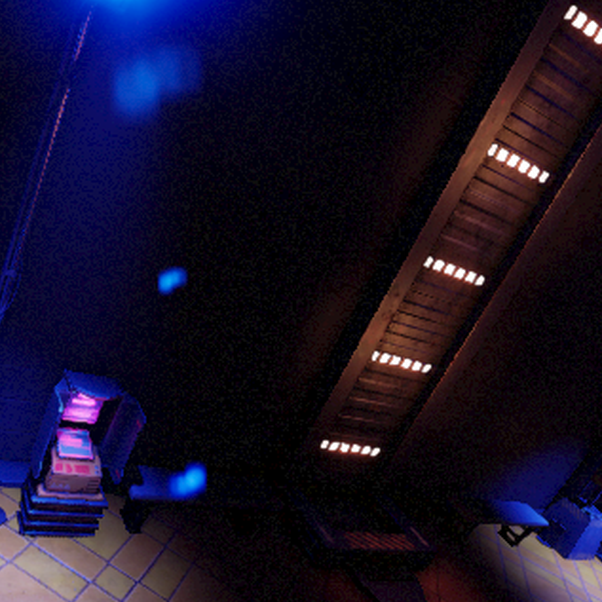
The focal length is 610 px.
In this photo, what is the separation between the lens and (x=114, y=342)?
778 centimetres

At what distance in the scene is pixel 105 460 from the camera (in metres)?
7.28

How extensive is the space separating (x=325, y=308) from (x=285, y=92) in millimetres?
3189

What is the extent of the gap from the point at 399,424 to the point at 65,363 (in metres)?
6.18

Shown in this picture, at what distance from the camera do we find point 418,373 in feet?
35.5

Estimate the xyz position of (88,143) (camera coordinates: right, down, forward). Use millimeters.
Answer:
(-2367, -1733, 6613)

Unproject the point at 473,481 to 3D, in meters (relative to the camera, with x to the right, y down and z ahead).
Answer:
(3.57, 3.91, 13.61)

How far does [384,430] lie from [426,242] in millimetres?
3579

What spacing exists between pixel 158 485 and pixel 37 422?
187 centimetres

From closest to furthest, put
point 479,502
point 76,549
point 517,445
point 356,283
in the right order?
point 76,549 < point 356,283 < point 479,502 < point 517,445

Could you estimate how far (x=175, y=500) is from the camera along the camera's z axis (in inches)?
304

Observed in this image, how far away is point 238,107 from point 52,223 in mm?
2561

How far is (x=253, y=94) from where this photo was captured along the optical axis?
7.42m

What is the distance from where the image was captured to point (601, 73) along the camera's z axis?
9.88m

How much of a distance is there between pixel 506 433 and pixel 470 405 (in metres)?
1.62

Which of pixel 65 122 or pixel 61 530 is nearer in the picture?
pixel 65 122

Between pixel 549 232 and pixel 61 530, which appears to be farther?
pixel 549 232

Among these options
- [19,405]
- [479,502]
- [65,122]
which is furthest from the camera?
[479,502]

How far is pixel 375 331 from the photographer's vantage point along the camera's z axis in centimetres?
954

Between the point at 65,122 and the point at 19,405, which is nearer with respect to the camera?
the point at 65,122

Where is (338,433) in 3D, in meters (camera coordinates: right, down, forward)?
(0.59, 2.30, 10.49)

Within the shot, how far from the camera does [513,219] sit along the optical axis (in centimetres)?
1031

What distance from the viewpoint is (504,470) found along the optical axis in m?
14.0
